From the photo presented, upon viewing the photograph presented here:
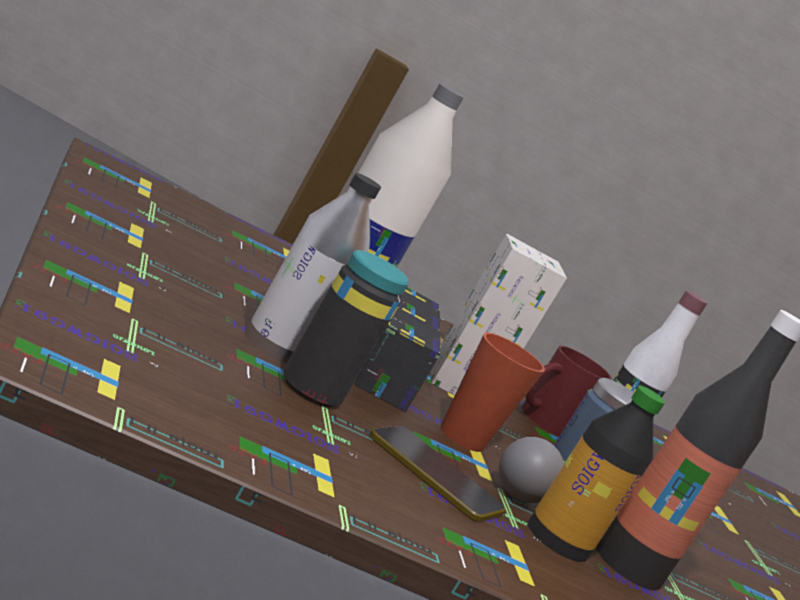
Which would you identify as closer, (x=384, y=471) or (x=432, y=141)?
(x=384, y=471)

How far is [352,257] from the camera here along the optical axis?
1.333 m

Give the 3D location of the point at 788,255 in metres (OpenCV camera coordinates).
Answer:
(1.337, -0.153, 4.775)

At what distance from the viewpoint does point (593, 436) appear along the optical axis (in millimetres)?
1322

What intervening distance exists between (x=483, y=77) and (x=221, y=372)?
354.2cm

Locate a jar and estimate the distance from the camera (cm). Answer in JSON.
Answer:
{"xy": [345, 329], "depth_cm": 132.7}

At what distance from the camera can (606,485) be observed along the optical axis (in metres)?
1.314

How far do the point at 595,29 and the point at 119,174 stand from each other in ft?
10.467

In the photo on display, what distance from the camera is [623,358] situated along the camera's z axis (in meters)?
4.904

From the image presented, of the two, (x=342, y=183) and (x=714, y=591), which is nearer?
(x=714, y=591)

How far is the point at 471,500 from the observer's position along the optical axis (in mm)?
1317

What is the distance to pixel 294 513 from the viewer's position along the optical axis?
112.4 cm

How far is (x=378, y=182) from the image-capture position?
4.800 feet

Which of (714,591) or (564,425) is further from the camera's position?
(564,425)

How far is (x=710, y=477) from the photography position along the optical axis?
1339mm

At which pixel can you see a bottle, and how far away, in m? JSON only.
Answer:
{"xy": [696, 465], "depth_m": 1.339}

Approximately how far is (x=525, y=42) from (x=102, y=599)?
113.76 inches

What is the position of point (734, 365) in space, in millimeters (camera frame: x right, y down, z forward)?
(1177, 230, 4880)

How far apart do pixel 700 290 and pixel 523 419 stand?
3.278m
